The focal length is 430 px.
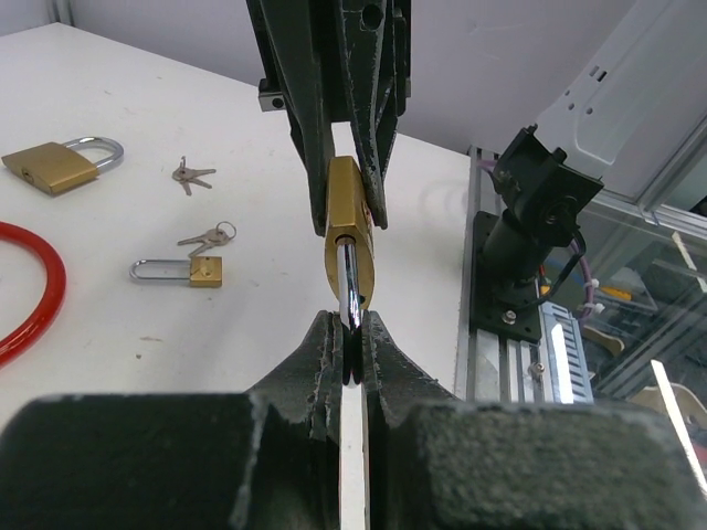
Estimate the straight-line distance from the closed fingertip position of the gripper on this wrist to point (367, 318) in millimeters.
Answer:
12

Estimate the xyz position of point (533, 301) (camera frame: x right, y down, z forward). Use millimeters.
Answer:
(179, 33, 432)

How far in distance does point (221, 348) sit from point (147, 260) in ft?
0.365

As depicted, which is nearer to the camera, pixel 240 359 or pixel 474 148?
pixel 240 359

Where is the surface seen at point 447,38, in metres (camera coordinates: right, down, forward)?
(0.137, -0.338, 0.629)

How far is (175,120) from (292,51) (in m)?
0.453

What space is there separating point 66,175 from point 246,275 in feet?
0.663

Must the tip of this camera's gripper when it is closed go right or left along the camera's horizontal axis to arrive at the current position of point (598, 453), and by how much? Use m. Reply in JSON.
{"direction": "right", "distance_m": 0.018}

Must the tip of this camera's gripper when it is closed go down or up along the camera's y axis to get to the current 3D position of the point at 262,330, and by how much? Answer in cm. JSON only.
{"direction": "down", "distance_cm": 3.1}

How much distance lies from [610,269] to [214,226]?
627mm

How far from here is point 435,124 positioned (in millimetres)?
710

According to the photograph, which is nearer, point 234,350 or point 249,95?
point 234,350

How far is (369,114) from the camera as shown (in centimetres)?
17.2

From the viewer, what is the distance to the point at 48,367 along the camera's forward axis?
28.6 cm

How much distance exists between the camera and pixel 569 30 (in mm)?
588

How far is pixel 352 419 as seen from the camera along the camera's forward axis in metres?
0.309

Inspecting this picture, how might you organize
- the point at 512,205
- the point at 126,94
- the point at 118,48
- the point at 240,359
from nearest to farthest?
1. the point at 240,359
2. the point at 512,205
3. the point at 126,94
4. the point at 118,48

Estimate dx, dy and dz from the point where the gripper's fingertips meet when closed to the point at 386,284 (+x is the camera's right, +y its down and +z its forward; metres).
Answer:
(0.031, -0.004, 0.273)

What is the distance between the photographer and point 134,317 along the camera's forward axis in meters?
0.330

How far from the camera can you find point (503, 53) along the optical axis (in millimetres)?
626

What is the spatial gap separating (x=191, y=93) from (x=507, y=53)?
46.1 centimetres

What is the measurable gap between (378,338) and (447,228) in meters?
0.422

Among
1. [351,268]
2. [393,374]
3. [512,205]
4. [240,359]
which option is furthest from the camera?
[512,205]

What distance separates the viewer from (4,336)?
0.295 m

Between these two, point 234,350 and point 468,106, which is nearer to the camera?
point 234,350

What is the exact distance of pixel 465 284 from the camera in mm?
454

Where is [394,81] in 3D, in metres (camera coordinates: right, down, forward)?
(0.019, -0.089, 0.203)
